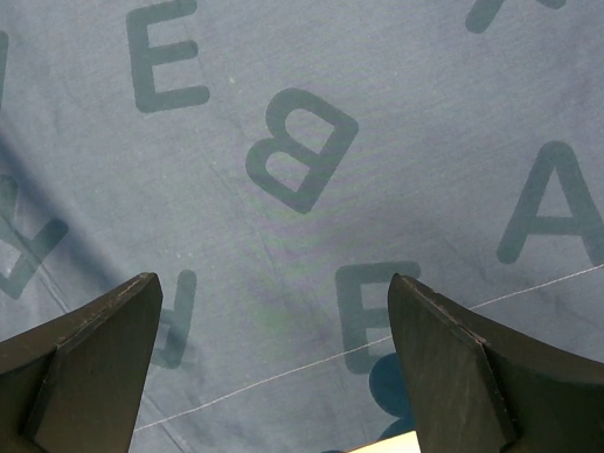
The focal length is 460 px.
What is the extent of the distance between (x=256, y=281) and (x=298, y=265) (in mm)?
24

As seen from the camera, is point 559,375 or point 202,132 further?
point 202,132

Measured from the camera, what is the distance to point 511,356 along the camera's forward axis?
0.081 metres

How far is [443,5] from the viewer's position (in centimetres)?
22.2

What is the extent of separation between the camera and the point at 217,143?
241 millimetres

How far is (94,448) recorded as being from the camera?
9.4 cm

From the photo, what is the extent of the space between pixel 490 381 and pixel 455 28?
0.191 m

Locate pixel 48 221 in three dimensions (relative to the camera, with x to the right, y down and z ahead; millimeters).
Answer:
(-148, -3, 258)

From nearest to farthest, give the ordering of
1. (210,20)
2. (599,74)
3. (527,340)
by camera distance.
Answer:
(527,340) → (599,74) → (210,20)

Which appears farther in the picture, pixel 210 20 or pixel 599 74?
pixel 210 20

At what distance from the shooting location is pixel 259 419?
9.80 inches

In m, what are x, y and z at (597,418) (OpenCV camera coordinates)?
(0.033, 0.022, 0.054)

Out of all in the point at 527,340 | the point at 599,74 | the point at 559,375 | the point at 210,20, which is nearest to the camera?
the point at 559,375

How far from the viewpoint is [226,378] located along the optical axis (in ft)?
0.819

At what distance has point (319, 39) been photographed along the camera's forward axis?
0.230 meters

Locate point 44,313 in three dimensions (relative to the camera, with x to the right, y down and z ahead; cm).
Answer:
(-15.2, 5.2, 26.3)

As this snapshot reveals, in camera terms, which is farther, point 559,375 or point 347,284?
point 347,284

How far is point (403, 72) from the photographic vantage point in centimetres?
22.6

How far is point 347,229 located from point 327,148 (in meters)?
0.042

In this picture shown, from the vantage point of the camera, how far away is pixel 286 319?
0.796ft

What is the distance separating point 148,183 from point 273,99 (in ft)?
0.269

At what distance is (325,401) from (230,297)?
0.241 ft
